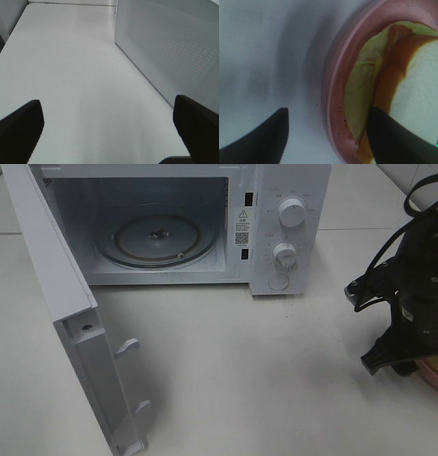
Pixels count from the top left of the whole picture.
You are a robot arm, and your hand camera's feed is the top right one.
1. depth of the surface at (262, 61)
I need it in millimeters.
Somewhere near 136 millimeters.
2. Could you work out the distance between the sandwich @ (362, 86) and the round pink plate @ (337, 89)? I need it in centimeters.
Somewhere around 2.5 centimeters.
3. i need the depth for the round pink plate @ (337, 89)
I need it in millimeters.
About 165 millimeters.
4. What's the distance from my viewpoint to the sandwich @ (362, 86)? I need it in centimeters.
The depth is 16.3 centimeters.
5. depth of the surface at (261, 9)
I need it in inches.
Maybe 5.0 inches.
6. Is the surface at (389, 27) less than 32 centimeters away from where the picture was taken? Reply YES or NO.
YES
